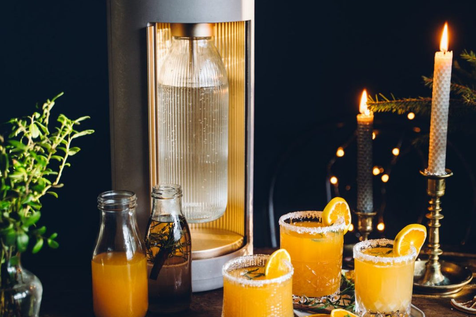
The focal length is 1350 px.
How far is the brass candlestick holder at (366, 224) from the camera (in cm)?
178.1
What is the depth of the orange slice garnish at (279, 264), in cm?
157.2
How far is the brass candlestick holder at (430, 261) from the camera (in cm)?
173.2
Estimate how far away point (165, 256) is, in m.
1.631
